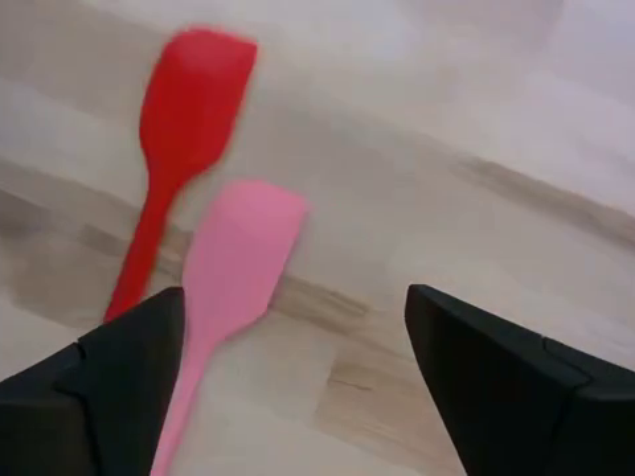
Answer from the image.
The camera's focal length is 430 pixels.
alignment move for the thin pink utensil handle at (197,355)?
3.8 cm to the left, then 5.4 cm down.
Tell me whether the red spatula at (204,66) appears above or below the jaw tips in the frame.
Above.
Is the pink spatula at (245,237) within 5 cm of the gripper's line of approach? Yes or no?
Yes.
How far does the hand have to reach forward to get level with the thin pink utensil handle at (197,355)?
Roughly 5.4 cm.
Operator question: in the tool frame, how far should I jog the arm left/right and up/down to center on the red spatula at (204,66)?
3.6 cm to the left, then 5.8 cm up.
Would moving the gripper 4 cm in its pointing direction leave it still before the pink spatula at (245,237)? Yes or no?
Yes.
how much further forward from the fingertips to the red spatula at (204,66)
Roughly 9.8 cm.
